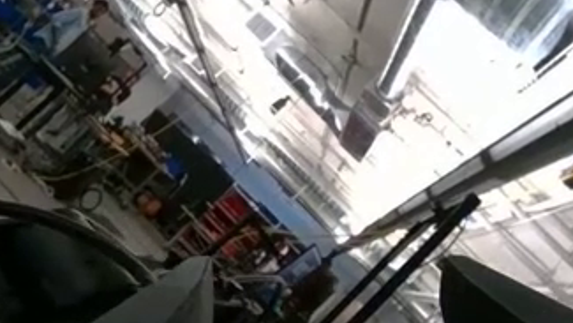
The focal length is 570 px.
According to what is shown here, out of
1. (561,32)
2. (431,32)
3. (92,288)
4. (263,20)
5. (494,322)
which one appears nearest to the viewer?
(494,322)

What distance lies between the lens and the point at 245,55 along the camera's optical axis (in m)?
5.44

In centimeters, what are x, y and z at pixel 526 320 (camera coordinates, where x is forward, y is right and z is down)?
(7.7, 3.3, 2.2)

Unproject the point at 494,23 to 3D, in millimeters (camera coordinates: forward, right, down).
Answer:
(2399, 864, -569)

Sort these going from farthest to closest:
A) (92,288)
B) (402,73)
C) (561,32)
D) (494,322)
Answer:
(402,73), (561,32), (92,288), (494,322)

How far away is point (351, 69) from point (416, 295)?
6.501 feet

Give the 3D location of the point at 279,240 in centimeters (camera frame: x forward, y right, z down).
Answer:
(511.4, -6.4, 71.5)

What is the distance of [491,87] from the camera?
128.58 inches

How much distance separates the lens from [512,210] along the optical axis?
13.196ft

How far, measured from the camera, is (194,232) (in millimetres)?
5412

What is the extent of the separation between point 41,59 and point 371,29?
117.74 inches

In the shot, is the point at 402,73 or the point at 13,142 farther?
the point at 13,142

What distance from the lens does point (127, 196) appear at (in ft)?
17.73

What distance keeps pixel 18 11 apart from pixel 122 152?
1.52 meters

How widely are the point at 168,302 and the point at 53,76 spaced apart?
561.0 centimetres

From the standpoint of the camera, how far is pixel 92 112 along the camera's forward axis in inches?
209.40

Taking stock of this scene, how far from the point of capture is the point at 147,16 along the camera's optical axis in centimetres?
537.8

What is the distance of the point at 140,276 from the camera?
0.978 feet

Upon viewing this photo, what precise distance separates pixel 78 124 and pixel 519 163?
4166 millimetres

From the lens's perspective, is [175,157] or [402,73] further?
[175,157]

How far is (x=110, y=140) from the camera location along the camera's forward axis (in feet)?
17.65

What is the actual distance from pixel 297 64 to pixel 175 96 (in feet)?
4.20

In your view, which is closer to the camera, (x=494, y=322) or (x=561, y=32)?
(x=494, y=322)
